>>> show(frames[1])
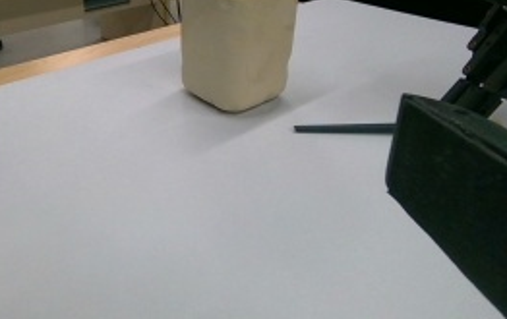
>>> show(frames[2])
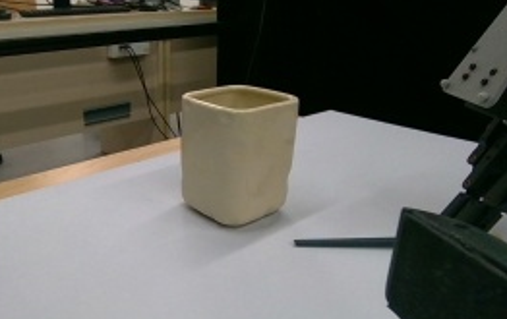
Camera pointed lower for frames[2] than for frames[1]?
no
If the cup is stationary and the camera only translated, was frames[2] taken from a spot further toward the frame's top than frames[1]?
yes
